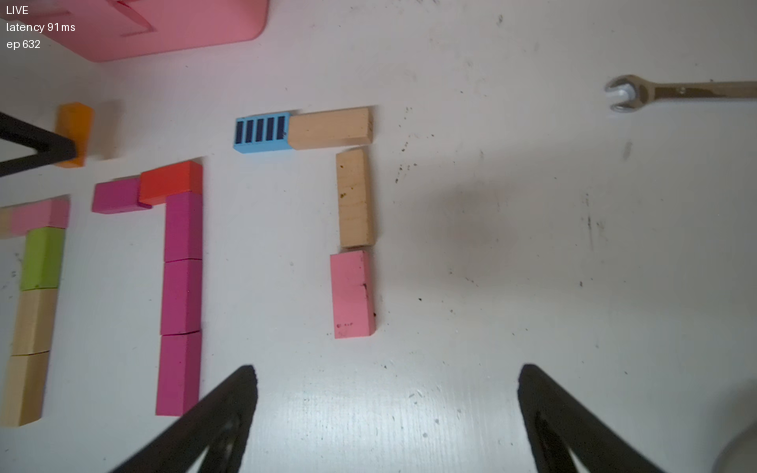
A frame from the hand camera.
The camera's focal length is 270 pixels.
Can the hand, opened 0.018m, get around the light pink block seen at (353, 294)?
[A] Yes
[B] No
[B]

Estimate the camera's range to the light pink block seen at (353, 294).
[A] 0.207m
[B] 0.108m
[A]

